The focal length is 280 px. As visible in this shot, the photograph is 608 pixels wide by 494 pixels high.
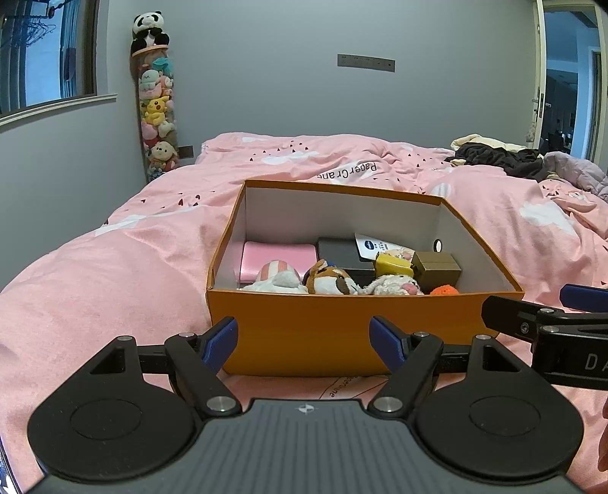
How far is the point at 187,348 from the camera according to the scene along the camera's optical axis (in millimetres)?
87

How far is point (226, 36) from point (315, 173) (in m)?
1.573

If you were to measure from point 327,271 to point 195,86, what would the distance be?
1932 mm

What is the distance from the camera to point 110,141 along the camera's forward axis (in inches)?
51.38

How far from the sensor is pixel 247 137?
107.5 cm

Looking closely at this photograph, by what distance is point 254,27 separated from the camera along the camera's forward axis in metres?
1.463

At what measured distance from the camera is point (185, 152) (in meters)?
1.876

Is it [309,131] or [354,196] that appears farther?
[309,131]

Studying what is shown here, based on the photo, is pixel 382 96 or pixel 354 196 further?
pixel 382 96

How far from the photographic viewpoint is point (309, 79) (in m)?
1.690

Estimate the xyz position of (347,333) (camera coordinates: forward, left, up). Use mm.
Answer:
(222, -35, -66)

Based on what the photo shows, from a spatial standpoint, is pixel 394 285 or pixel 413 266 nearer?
pixel 394 285

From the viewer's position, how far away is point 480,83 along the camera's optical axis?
1596 mm

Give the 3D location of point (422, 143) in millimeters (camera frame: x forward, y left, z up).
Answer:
(1909, -893, 830)

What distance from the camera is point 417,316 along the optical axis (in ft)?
0.711

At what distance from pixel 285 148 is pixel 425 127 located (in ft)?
4.757

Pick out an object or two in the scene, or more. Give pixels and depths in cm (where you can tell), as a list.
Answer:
- brown box (437, 270): 32.9 cm
- pink duvet (114, 266): 21.8 cm
- black box (340, 253): 38.0 cm
- doorway (570, 76)
- orange cardboard box (304, 334): 22.0 cm
- pink case (279, 255)

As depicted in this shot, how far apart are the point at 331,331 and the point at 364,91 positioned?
197.6cm
